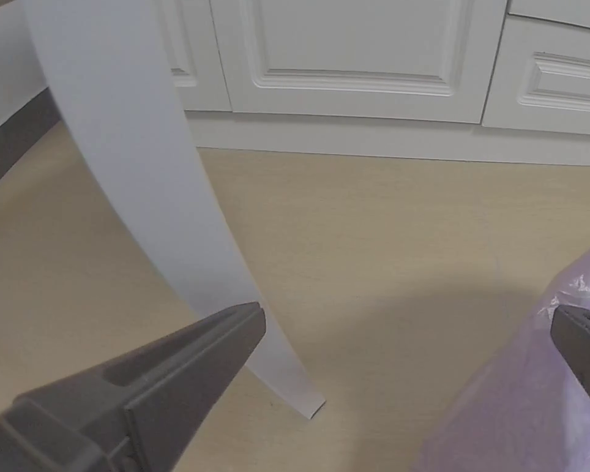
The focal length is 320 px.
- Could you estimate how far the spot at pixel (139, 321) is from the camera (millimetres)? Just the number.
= 398
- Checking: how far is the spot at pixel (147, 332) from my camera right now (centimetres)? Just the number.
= 38.8
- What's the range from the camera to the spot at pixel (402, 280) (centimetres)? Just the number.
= 37.5
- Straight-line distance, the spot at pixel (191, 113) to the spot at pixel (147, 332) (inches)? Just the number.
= 14.0
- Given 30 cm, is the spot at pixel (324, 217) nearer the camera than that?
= No
